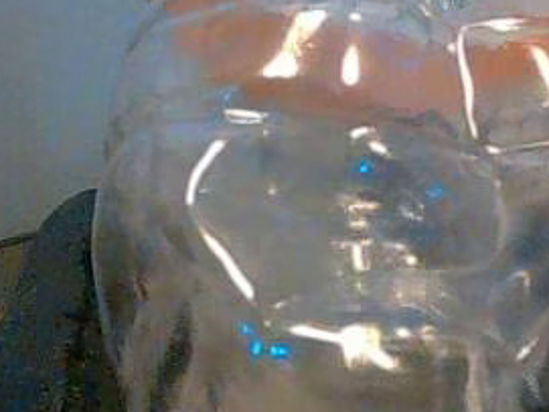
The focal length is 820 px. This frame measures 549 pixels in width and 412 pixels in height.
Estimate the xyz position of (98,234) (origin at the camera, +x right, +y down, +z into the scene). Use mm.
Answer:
(-15, 2, 73)

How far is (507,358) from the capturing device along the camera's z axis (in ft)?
0.215

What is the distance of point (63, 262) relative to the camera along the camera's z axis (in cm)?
7.5

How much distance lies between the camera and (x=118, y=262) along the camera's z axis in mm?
71

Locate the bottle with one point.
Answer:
[389, 195]

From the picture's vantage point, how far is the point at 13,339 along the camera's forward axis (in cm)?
6.8

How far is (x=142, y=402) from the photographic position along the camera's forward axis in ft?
0.233

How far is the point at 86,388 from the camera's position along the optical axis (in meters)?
0.067

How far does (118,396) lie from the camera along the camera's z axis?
2.78 inches

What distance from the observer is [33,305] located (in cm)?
7.1
